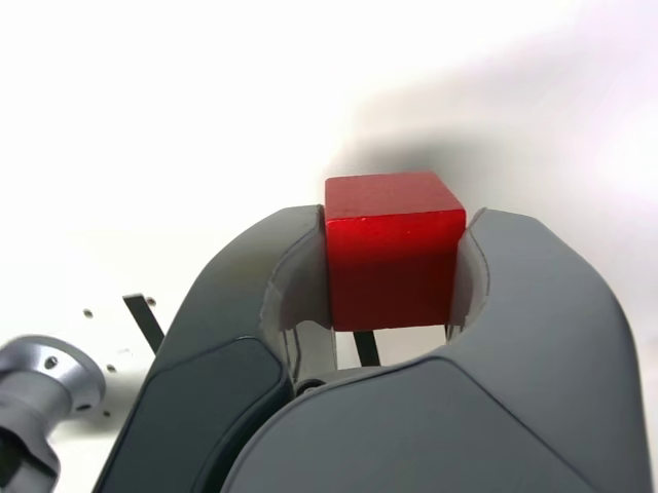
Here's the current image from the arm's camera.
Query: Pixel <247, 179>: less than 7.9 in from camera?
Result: No
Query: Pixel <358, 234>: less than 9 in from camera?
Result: Yes
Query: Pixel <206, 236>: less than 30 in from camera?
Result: Yes
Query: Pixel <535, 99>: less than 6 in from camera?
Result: No
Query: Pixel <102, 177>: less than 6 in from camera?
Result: No
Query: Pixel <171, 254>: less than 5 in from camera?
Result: No
